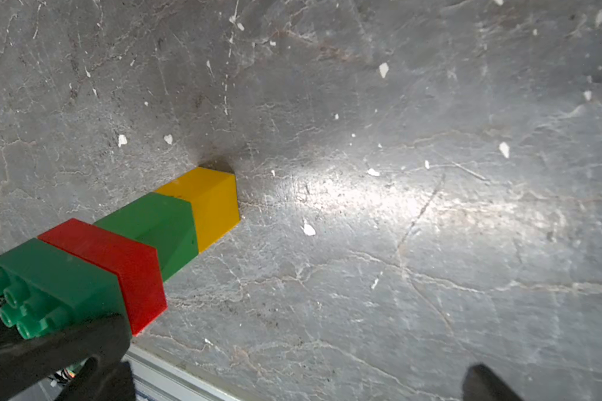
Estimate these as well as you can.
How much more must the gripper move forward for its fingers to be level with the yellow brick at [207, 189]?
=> Approximately 13.7 cm.
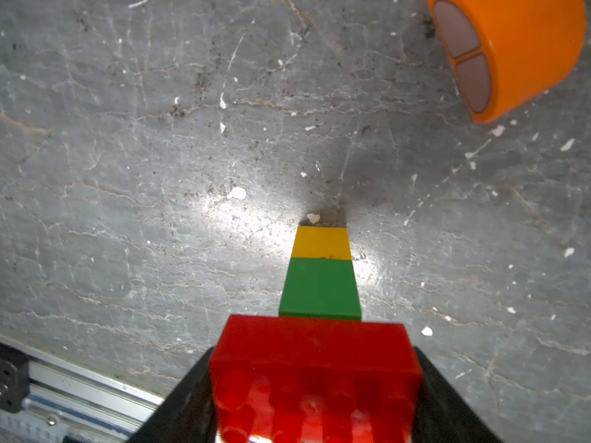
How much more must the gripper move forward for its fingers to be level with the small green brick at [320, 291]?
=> Approximately 2.2 cm.
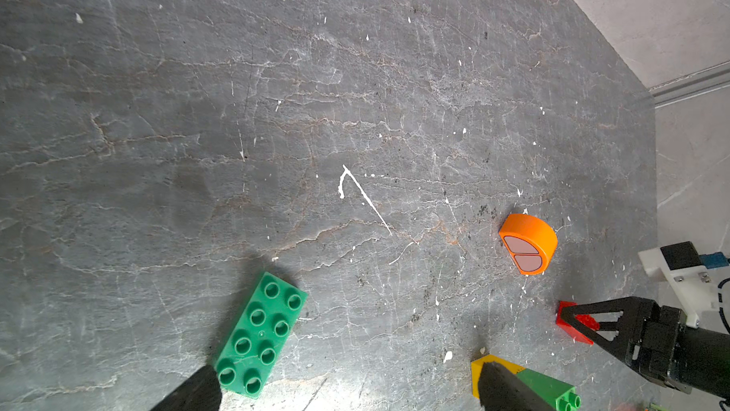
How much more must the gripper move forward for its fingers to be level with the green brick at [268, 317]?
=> Approximately 6.2 cm.
